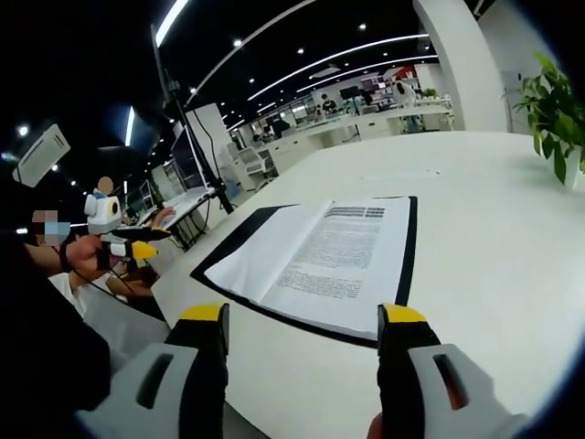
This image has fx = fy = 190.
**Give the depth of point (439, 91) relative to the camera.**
~157.6 inches.

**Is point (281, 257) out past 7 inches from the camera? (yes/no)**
Yes.

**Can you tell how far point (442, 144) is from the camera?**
~22.4 inches.

